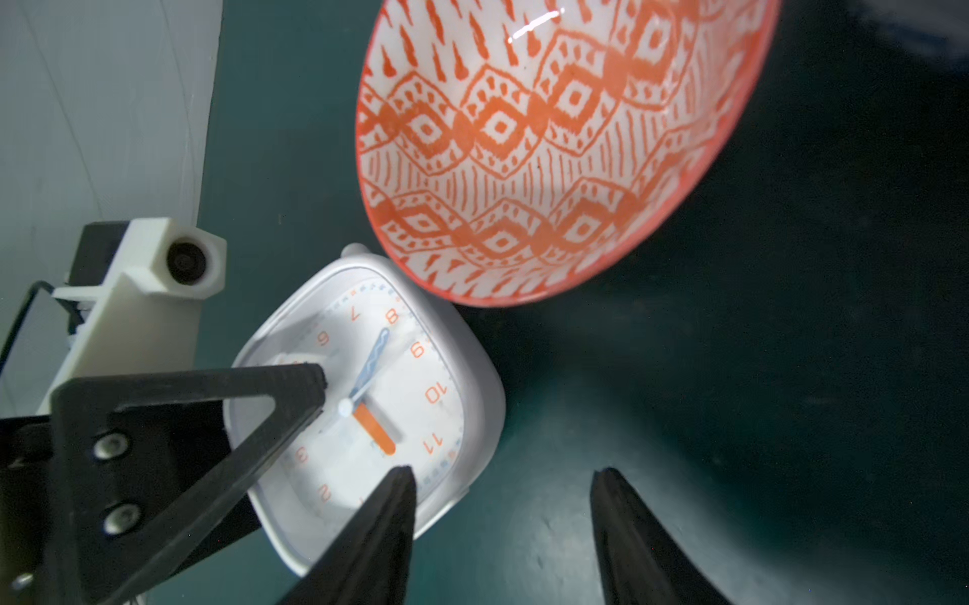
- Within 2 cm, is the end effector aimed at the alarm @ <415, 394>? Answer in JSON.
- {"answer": false}
